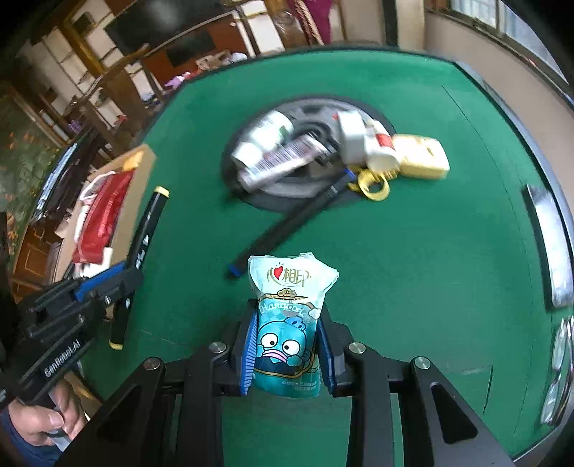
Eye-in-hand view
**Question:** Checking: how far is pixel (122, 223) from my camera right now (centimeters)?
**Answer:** 23.9 cm

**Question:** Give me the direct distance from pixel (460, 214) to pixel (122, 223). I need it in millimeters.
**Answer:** 407 mm

